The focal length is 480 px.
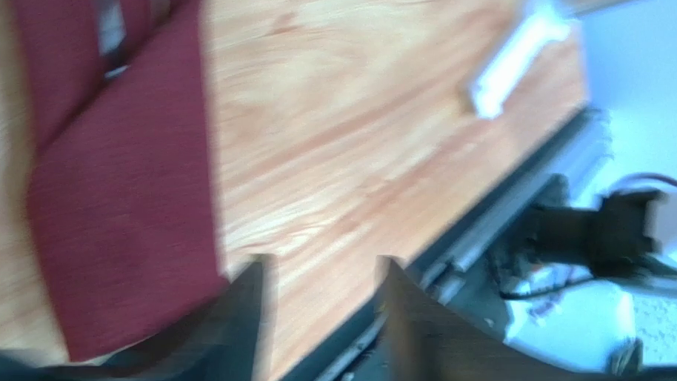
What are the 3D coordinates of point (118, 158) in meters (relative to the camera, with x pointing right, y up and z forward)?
(-0.096, 0.014, 0.206)

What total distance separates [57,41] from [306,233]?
18.0 centimetres

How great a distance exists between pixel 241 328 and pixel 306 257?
22.7 cm

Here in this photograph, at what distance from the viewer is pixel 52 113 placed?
0.186 metres

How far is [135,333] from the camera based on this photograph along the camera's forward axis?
8.34 inches

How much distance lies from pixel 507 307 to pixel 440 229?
15.2 cm

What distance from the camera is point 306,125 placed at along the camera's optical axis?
0.316 m

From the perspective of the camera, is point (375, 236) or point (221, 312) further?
point (375, 236)

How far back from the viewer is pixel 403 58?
0.387 metres

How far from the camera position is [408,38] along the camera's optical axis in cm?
39.1

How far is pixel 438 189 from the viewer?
42.9cm

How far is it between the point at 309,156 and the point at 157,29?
0.125 metres

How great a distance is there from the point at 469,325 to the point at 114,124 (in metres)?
0.174

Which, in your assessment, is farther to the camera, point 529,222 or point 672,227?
point 529,222

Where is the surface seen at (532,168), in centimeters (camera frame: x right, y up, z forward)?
(22.6, 2.5, 56.6)

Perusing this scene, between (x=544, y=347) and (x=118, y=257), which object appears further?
(x=544, y=347)

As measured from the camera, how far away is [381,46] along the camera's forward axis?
36.8cm

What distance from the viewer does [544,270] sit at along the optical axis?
1.795 feet

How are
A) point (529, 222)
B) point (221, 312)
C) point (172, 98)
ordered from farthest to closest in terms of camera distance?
point (529, 222), point (172, 98), point (221, 312)

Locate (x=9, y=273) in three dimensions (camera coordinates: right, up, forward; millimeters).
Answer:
(-140, -35, 198)

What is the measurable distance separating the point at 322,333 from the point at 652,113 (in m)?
0.630

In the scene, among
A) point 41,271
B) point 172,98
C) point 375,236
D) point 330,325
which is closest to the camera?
point 41,271

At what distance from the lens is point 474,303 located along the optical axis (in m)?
0.469
